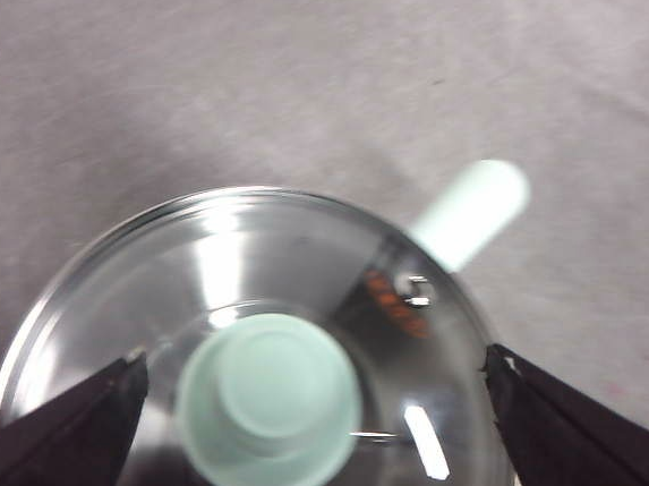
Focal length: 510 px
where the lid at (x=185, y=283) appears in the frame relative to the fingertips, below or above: Above.
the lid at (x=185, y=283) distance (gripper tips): 10.1 centimeters.
